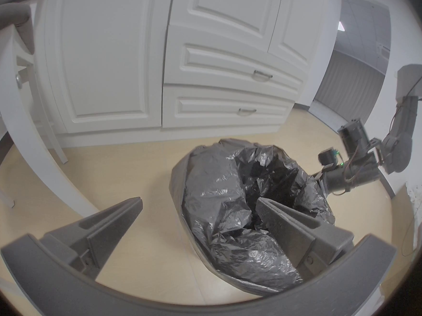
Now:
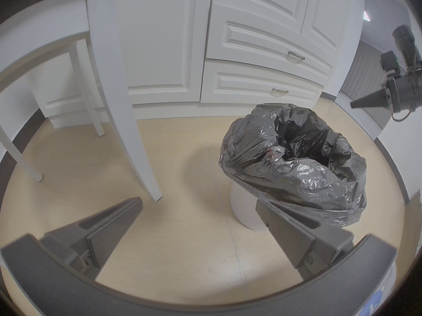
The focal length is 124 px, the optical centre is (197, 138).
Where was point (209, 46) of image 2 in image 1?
[166, 71]
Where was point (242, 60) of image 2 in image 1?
[203, 83]
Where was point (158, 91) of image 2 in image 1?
[118, 117]
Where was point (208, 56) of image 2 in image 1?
[166, 81]
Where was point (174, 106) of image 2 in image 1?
[135, 131]
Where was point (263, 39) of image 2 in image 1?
[226, 60]
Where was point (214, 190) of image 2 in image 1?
[173, 223]
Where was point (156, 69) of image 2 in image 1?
[113, 95]
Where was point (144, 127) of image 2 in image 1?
[106, 154]
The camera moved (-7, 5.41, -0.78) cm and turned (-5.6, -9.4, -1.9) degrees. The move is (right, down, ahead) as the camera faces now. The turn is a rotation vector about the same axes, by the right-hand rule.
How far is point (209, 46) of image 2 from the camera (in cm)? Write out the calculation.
Match in image 1: (166, 71)
Lens distortion: too large to triangulate
Depth ≈ 34.9 cm
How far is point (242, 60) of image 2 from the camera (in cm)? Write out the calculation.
Match in image 1: (203, 83)
Lens distortion: too large to triangulate
Depth ≈ 39.6 cm
